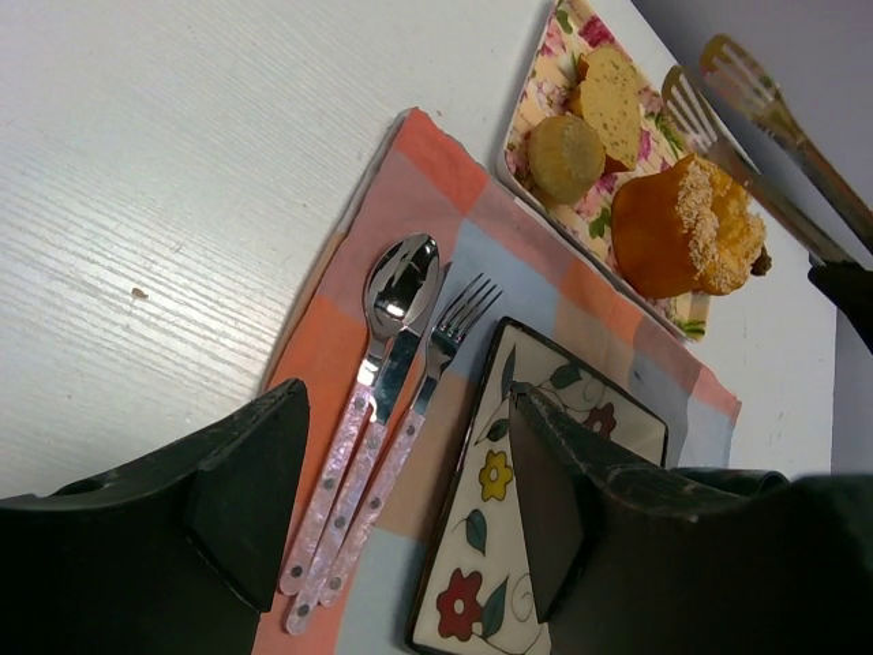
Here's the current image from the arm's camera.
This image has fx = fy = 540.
Operator: Camera-to-bread at 604,98 range (cm)?
Robot: about 44.4cm
Operator: Should the end effector go left or right so it's aligned with the orange crumb-topped muffin?
Robot: right
Operator: Check the distance from my fingertips to the flowered plate at 474,606. Give it in cm.
Robot: about 23.8cm
Operator: The bread at 604,98, left or right of the fingertips, and how much (cm)?
Robot: 15.2cm right
